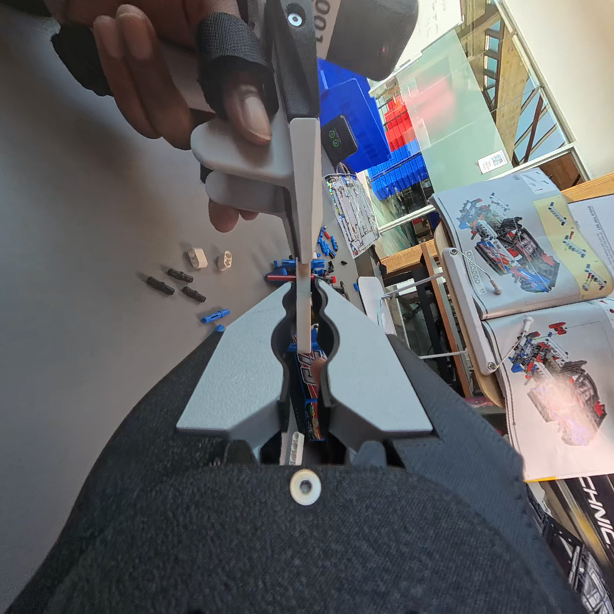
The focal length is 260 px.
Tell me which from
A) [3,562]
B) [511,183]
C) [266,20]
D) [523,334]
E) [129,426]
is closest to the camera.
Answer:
[129,426]

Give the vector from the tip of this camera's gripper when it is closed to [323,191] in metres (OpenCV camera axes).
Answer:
(0.031, -0.197, 0.321)

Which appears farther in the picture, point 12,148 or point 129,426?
point 12,148

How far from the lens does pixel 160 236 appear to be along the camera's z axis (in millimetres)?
173

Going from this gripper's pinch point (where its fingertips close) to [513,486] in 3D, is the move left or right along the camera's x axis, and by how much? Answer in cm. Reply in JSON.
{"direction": "right", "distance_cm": 4.3}

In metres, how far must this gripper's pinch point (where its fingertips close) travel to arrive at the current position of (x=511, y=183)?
0.514

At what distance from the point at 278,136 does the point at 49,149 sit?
0.397 feet

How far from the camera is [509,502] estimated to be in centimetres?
5.1

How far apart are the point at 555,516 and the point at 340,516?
57.4cm

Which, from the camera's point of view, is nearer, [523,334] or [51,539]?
[51,539]

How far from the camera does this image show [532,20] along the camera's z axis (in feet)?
10.963

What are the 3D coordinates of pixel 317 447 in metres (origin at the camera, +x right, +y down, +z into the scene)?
(0.010, 0.137, 0.251)

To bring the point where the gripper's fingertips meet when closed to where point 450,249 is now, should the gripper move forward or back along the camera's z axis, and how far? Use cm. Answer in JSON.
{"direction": "forward", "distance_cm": 28.0}

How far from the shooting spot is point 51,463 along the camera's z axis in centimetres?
10.5

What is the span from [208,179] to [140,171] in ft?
0.208

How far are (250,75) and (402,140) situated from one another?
18.364 feet

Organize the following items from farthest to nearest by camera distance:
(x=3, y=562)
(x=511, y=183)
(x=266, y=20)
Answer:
(x=511, y=183)
(x=266, y=20)
(x=3, y=562)

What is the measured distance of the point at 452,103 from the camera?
13.031 ft

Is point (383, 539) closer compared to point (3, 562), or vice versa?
point (383, 539)

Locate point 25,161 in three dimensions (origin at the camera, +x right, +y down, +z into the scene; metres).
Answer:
(-0.137, -0.071, 0.125)

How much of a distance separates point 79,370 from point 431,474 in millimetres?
148

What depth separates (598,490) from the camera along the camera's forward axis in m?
0.377

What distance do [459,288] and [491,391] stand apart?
169 mm

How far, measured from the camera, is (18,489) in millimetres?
96

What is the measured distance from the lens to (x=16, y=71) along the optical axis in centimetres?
13.2

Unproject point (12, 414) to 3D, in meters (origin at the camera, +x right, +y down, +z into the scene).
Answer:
(-0.115, 0.042, 0.100)

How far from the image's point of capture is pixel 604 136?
2.892m
